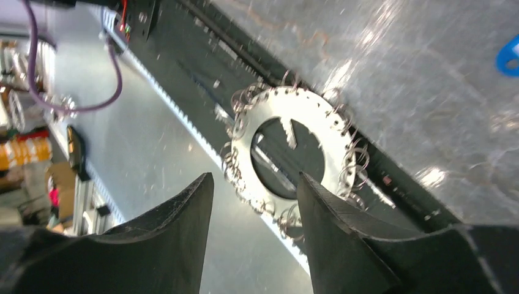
To focus on the key at (285, 122) instead of the blue tag at (503, 67), should a photographer set the lens nearer or farther?
[1] farther
[2] nearer

1

Suppose the robot spins its wrist half a turn around the camera's viewing axis. Would the blue tag at (503, 67) then appear left or right of the key at (285, 122)?
[1] right
[2] left

2

Relative to the key at (285, 122), does the blue tag at (503, 67) belong to the background or the foreground of the shot?
[1] the foreground
[2] the background

1

